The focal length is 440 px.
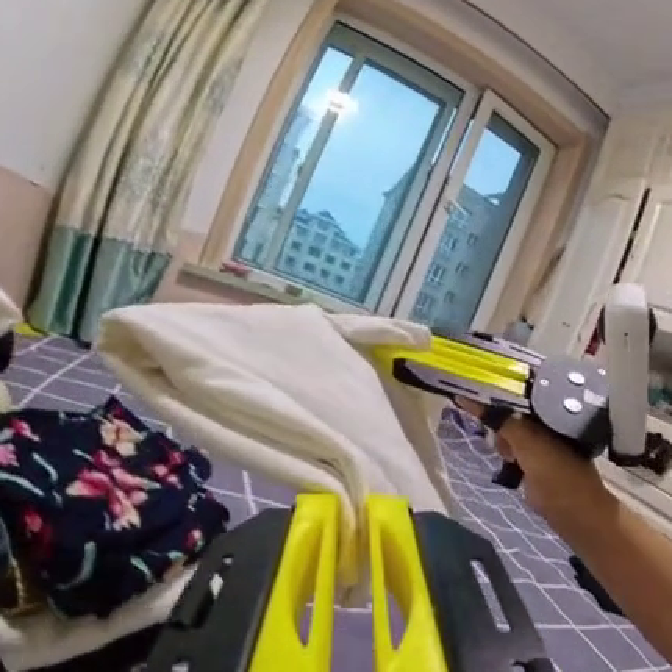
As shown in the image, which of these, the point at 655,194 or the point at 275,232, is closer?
the point at 655,194

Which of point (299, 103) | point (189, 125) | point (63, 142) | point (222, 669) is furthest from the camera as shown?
point (299, 103)

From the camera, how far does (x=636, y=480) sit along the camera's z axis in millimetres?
1714

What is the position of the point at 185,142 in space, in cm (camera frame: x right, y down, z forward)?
(-80.8, -111.4, 235.6)

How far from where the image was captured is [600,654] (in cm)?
83.5

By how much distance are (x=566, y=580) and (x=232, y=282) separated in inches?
91.15

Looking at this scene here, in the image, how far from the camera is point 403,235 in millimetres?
3072

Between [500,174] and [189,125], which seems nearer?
[189,125]

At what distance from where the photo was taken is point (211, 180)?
8.408ft

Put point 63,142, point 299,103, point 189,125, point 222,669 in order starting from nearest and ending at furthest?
point 222,669, point 63,142, point 189,125, point 299,103

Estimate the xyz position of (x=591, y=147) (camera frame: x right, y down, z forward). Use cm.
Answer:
(176.4, -149.7, 286.4)

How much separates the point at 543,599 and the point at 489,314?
2397mm

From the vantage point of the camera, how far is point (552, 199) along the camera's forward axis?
3059 mm

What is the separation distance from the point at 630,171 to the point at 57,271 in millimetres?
3299

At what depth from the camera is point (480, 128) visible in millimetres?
2994

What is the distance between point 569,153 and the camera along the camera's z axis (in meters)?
3.024

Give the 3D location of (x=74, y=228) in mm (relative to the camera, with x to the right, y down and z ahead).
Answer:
(-1311, -636, 2088)

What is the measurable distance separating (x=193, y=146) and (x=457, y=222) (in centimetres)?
179.2

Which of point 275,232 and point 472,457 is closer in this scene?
point 472,457

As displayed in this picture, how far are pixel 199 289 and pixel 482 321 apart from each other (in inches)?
76.09

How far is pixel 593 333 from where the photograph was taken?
2.241 metres

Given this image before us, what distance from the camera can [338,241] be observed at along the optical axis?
3.044 metres

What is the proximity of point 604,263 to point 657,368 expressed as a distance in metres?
0.727
